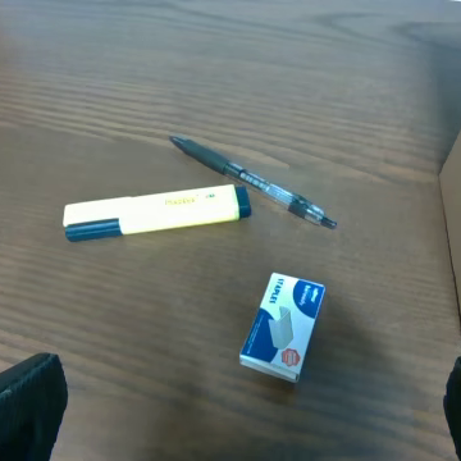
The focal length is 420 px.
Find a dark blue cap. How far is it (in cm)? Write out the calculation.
Location: (97, 229)
Endpoints: (65, 234), (120, 226)
Apparent span = √((120 − 65)² + (234 − 226)²) = 56 px
Real span ≈ 3.3 cm
Distance from the camera = focal length × real span ÷ apparent span = 420 × 3.3 ÷ 56 = 24.8 cm
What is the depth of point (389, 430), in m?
0.20
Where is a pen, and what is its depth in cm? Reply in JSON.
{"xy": [299, 205], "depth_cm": 27.9}
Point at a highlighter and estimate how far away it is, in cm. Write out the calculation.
Location: (126, 215)
Endpoints: (63, 223), (248, 200)
Apparent span = √((248 − 63)² + (223 − 200)²) = 186 px
Real span ≈ 11.6 cm
Distance from the camera = focal length × real span ÷ apparent span = 420 × 11.6 ÷ 186 = 26.2 cm
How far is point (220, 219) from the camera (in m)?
0.27
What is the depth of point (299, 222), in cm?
27.7
